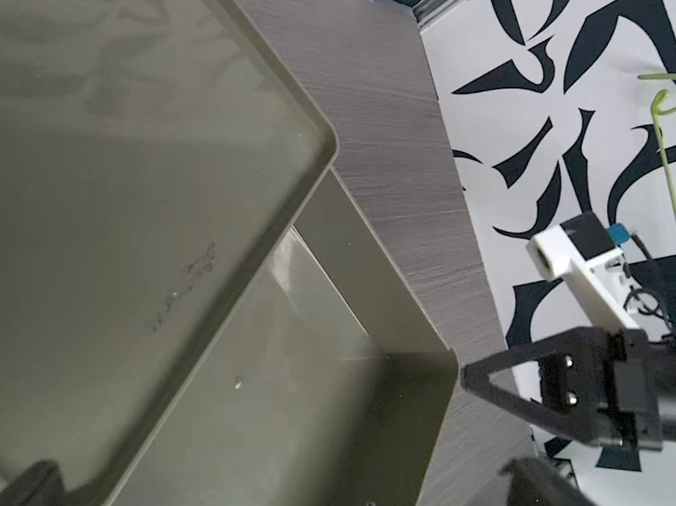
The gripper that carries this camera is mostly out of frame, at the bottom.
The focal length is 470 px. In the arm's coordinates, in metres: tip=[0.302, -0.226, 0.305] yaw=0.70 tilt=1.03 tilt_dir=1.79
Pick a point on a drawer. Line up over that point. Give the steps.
Drawer: at (284, 466)
Going straight down, the gripper lands at: (143, 469)
Error right in the picture ≈ 0.112 m
Error up in the picture ≈ -0.007 m
Picture right, in the arm's axes = (cos(yaw), sin(yaw)) = (cos(0.70), sin(0.70)) = (0.765, 0.644)
Picture up, in the arm's axes = (-sin(yaw), cos(yaw)) = (-0.644, 0.765)
Move = error right * picture right + error up * picture up = 0.112 * (0.765, 0.644) + (-0.007) * (-0.644, 0.765) = (0.090, 0.067) m
New position = tip + move = (0.302, -0.226) + (0.090, 0.067) = (0.392, -0.159) m
Length of the move = sqrt(0.090^2 + 0.067^2) = 0.112 m
Lined up already (within 0.02 m)? 0.112 >= 0.02, so no
